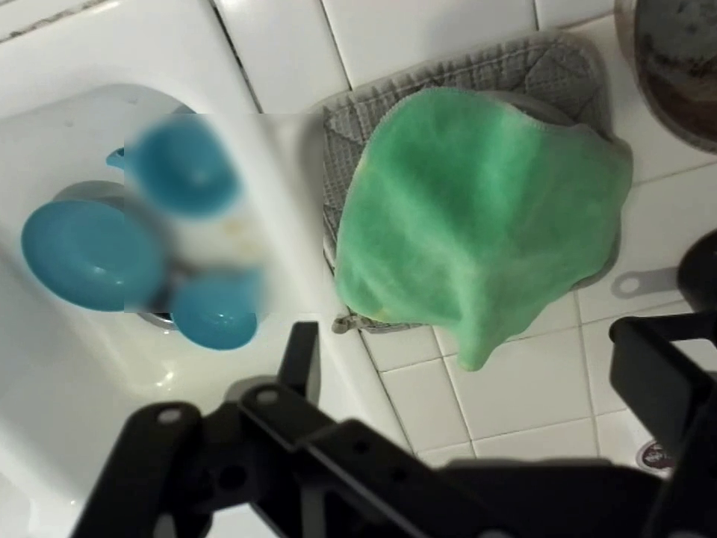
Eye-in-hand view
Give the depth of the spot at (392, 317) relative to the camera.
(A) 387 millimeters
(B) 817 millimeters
(A)
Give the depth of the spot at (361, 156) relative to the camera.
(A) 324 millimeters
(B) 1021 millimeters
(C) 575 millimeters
(A)
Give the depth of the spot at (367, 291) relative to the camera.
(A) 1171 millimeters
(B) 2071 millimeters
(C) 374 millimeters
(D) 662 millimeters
(C)
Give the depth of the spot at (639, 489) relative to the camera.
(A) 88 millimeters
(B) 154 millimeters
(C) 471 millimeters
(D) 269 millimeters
(A)
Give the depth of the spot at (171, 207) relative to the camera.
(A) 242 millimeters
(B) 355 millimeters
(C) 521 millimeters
(C)
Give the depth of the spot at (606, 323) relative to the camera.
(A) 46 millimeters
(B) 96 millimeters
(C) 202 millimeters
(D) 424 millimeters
(D)
